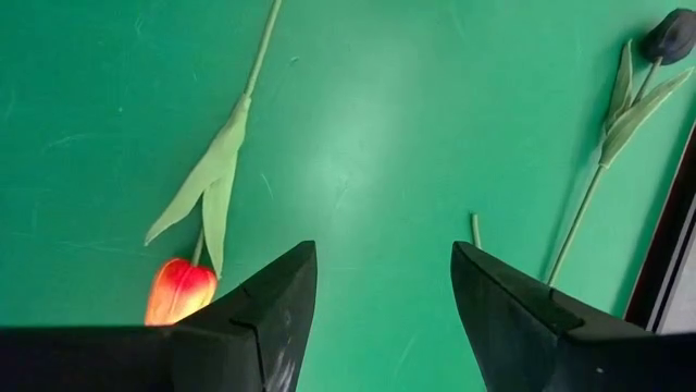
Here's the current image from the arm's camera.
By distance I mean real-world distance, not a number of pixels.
how far away is the point at x=13, y=141 from the point at x=594, y=331
Reply in plain English. -> They're about 274 millimeters apart.
Depth of the point at x=231, y=41 from the viewer? Reply in plain English. -> Approximately 224 millimeters.
depth of the point at x=13, y=141
Reply in plain English. -> Looks like 195 millimeters.
I want to know how far the point at x=594, y=331 is from the camera. Reply in plain English. -> Approximately 58 millimeters.
quick q: the point at x=190, y=219 under 500 millimeters from the cam? Yes or no? -> yes
What distance separates the point at x=190, y=219 from the point at x=231, y=41? Reply in plain English. -> I'd say 116 millimeters.
